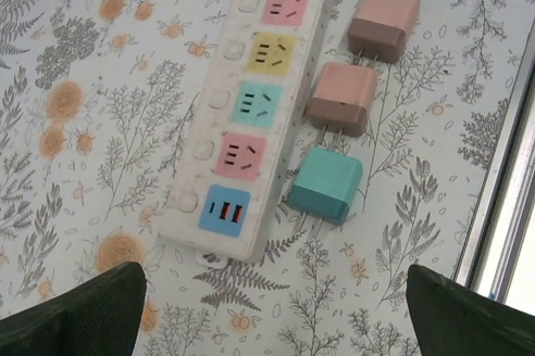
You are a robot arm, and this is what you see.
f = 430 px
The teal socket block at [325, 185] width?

I'd put it at 4.2 centimeters.

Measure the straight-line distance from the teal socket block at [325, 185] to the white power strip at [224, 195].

Estimated: 7.4 centimeters.

